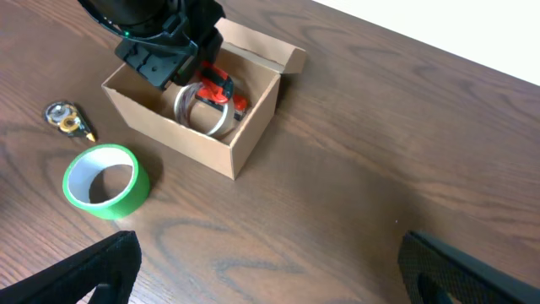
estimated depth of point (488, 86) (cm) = 53
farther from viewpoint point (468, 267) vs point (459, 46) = point (459, 46)
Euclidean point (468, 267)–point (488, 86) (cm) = 62
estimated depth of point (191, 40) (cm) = 24
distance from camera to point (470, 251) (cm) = 38
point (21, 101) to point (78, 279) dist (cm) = 52
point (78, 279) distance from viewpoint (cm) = 7
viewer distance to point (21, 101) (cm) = 44
